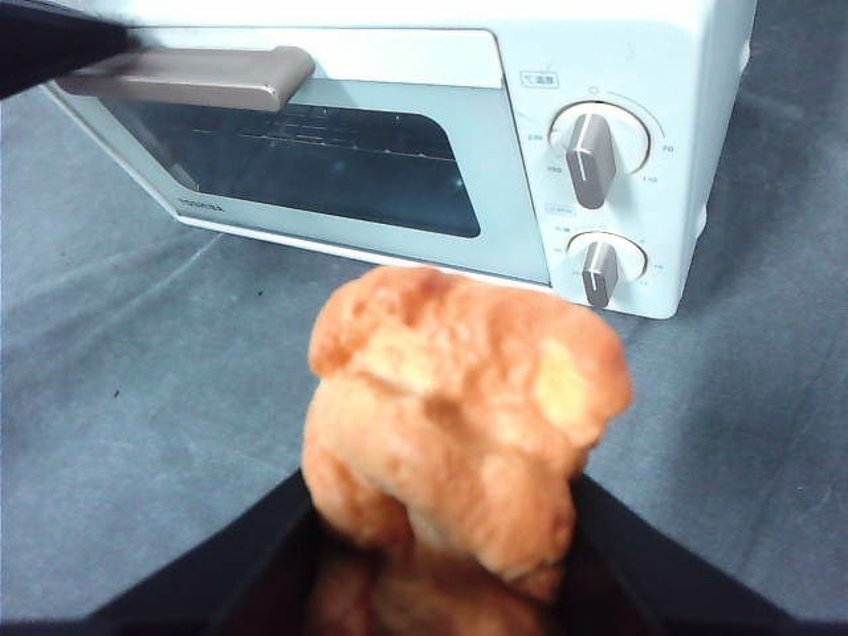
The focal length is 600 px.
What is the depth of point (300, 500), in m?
0.096
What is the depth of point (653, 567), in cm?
7.6
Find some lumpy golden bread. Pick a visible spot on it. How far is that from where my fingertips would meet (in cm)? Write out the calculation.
Where the fingertips would meet: pixel (439, 459), depth ≈ 12.3 cm
Lumpy golden bread: pixel (464, 412), depth ≈ 9.3 cm
Forward = object depth - fingertip depth = 9.3 - 12.3 = -3.0 cm
Right of the fingertips ≈ 0.4 cm
Down from the fingertips ≈ -1.5 cm
Total distance = √(forward² + right² + down²) = √((-3.0)² + 0.4² + (-1.5)²) = 3.4 cm
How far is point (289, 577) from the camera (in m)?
0.088
